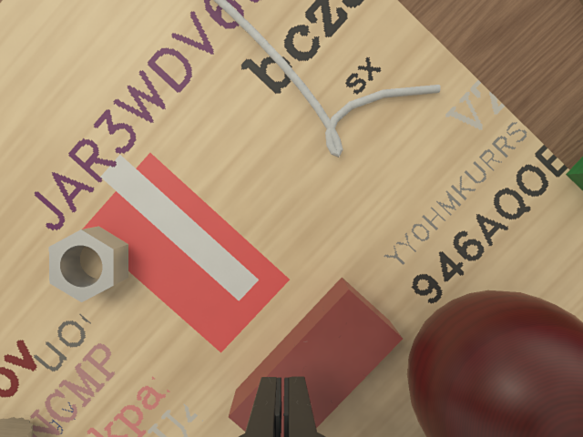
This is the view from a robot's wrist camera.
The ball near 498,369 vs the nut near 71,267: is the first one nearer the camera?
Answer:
yes
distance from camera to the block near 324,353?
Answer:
14.1 cm
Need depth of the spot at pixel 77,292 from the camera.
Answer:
14.5 cm
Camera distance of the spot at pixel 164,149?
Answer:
15.4 cm
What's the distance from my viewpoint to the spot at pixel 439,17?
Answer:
15.0 cm
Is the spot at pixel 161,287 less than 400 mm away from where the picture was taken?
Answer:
yes
